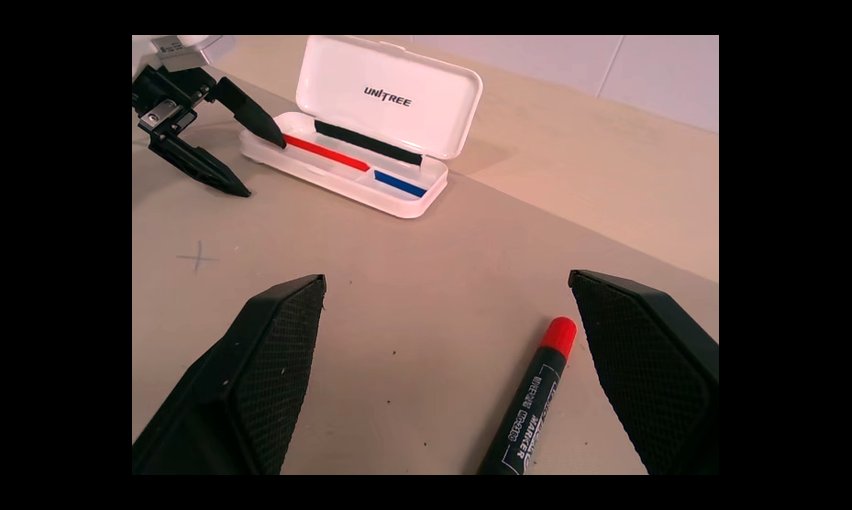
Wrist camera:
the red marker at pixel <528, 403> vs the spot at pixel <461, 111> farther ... The spot at pixel <461, 111>
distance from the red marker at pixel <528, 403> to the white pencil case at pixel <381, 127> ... 0.304 m
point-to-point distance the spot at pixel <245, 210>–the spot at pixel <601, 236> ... 0.314 m
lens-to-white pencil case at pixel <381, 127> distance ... 0.383 m
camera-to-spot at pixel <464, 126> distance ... 0.346 m
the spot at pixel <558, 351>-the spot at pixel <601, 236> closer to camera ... The spot at pixel <558, 351>
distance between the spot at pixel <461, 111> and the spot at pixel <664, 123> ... 0.381 m
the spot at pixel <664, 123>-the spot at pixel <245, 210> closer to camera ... The spot at pixel <245, 210>
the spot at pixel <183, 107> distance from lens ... 0.296 m
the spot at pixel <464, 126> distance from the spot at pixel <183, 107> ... 0.242 m
